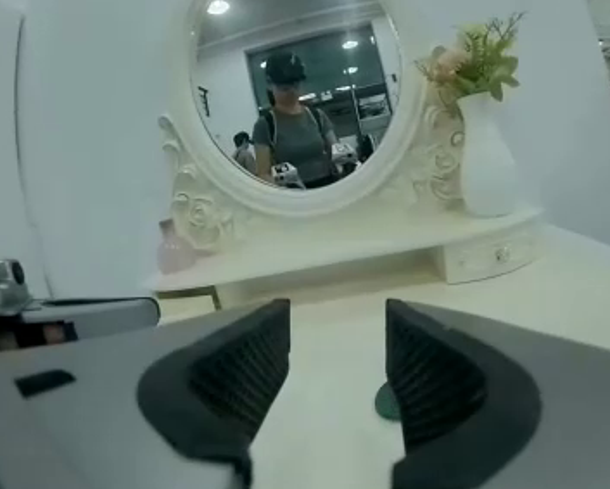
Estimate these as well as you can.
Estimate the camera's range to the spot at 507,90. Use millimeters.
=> 373
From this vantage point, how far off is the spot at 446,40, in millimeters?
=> 353
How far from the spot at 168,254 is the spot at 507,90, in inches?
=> 30.4
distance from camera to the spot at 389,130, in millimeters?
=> 434
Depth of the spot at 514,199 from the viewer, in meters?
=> 0.336
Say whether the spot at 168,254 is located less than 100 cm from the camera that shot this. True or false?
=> true
